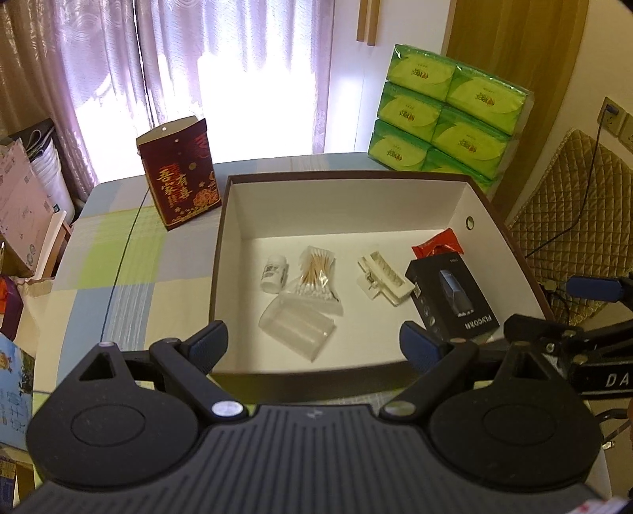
### If you subtract the horizontal image position of the cream hair clip from that of the small white bottle at 274,273, measured from the left edge, is the result positive?
Options: yes | no
no

### Looking through the camera, which side of the small white bottle at 274,273 does the cream hair clip not sit on, left or right?
Options: right | left
left

### To push the red packet at 437,245 off the farther of the photo's left and right edges, which side of it do I poke, right or left?
Options: left | right
right

